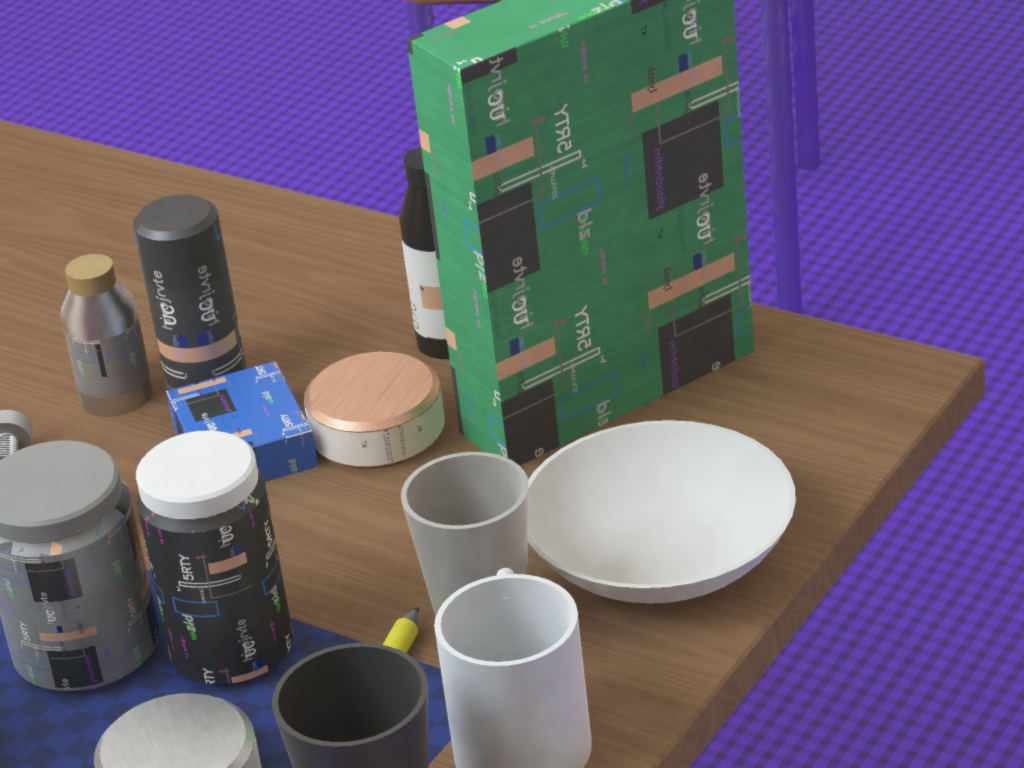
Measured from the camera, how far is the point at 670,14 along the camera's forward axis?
1.58 metres

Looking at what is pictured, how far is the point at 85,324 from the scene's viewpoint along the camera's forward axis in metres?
1.72

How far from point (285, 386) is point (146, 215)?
0.14 meters

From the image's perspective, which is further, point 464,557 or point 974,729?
point 974,729

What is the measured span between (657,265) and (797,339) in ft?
0.45

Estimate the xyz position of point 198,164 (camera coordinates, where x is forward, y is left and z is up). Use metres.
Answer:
(3.566, 0.409, 0.286)

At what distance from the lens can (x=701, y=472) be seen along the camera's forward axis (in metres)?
1.61

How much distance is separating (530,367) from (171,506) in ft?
0.91

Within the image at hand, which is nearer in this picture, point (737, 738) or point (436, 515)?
point (436, 515)

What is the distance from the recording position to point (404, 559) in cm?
160.3

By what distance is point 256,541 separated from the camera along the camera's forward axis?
1.48 metres

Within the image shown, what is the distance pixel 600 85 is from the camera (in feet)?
5.17

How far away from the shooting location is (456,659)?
54.62 inches

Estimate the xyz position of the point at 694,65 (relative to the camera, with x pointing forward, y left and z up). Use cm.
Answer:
(161.1, -10.7, 18.8)

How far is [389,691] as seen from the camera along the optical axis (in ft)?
4.54

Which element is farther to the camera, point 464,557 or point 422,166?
point 422,166

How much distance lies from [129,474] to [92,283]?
0.400 ft
